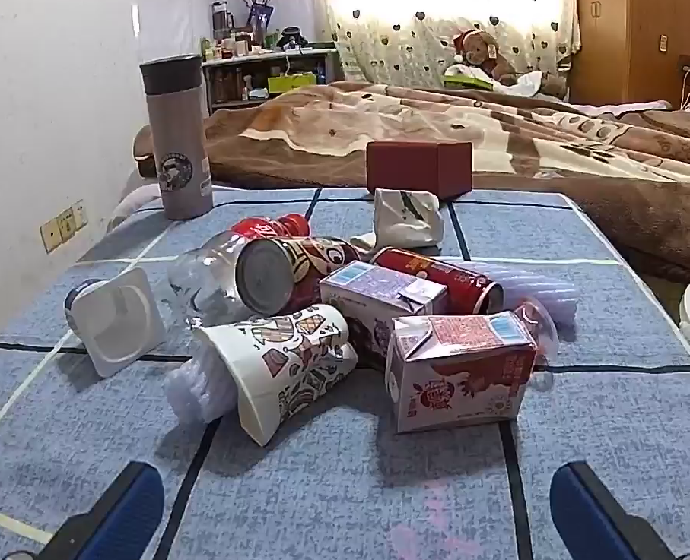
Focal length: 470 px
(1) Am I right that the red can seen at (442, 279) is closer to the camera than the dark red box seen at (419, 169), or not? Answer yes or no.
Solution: yes
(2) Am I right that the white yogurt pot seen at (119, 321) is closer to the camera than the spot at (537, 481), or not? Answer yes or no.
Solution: no
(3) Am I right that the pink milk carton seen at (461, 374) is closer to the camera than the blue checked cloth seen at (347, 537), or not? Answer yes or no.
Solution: no
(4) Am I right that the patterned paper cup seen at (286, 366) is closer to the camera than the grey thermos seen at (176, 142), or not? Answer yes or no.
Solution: yes
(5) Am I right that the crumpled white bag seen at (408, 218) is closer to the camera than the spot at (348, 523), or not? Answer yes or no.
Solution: no
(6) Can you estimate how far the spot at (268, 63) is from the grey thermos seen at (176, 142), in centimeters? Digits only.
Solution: 220.9
